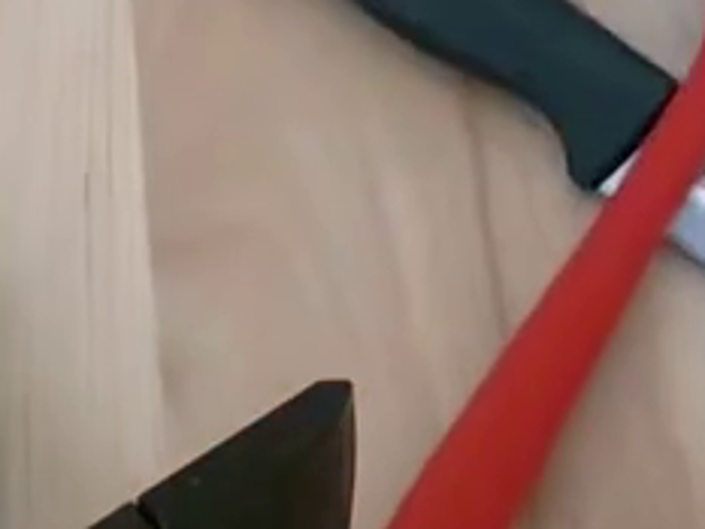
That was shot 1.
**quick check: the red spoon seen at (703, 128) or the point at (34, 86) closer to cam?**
red spoon seen at (703, 128)

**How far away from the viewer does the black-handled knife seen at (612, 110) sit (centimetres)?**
16.2

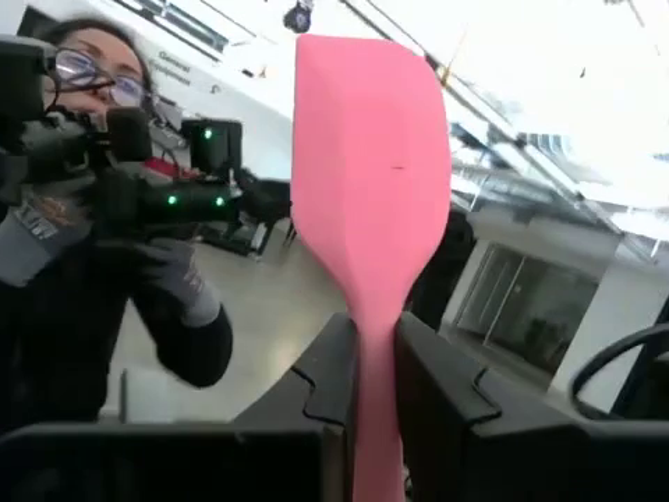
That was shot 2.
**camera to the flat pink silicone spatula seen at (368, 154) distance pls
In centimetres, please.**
10.4

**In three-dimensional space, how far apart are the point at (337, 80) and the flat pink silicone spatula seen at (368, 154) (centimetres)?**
1.9

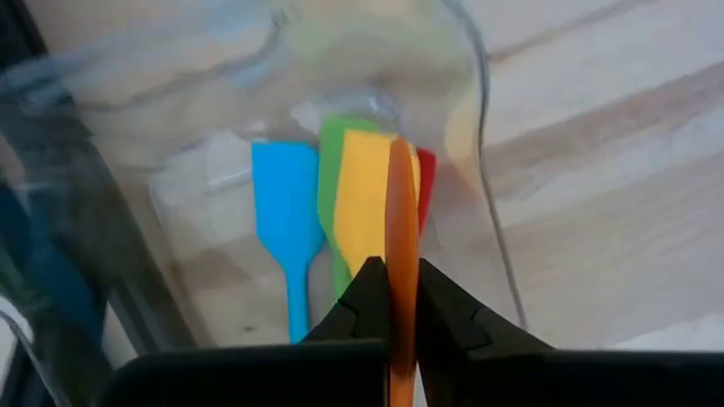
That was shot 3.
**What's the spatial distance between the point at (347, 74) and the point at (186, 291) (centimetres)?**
15.8

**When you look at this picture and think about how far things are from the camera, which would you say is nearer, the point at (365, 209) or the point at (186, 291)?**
point at (365, 209)

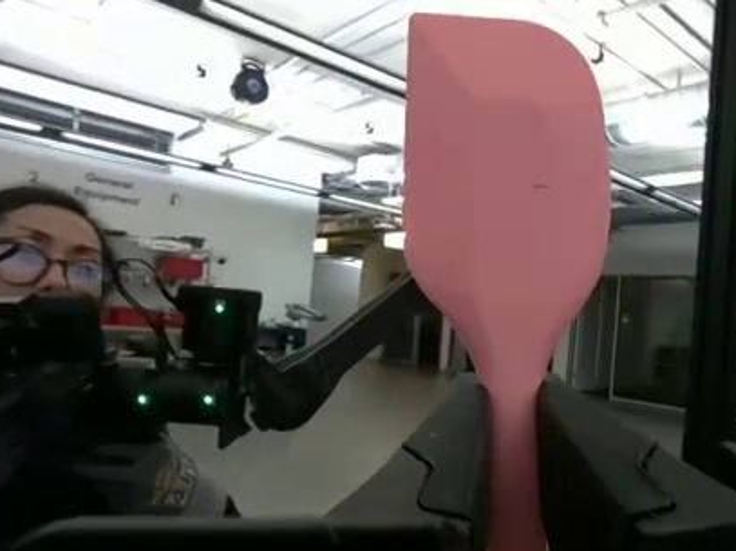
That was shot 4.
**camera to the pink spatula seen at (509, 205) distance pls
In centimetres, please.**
10.0

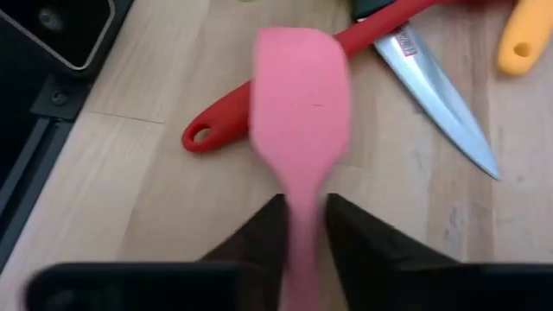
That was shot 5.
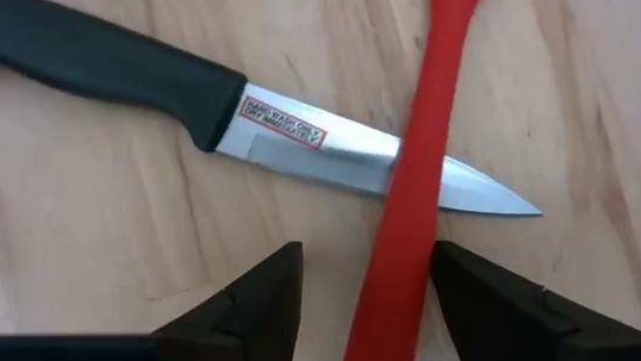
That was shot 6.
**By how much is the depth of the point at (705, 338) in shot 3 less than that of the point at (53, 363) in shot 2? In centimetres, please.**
41.6

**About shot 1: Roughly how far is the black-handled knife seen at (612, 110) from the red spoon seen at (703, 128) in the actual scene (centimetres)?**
1.6

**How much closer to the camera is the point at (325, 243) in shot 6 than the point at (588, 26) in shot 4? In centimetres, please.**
315.3

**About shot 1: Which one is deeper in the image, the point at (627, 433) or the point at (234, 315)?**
point at (234, 315)

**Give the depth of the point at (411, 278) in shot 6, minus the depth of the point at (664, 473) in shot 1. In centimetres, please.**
-5.7

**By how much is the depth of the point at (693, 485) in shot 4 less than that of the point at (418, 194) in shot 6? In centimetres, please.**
3.9

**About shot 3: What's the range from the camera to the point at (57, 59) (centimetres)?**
19.7

